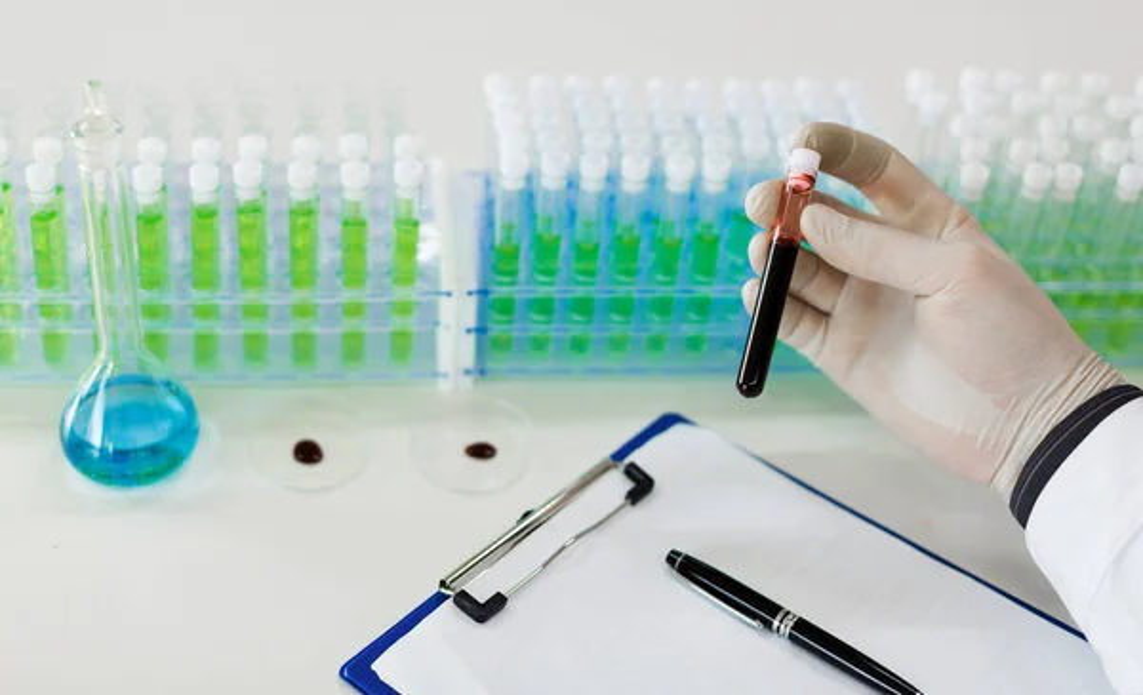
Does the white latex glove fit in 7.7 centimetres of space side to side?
No
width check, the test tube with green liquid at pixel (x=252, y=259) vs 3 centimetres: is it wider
No
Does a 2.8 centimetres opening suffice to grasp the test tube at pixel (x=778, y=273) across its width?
Yes
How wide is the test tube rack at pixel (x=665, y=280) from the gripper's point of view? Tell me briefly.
The test tube rack at pixel (x=665, y=280): about 25.0 centimetres.
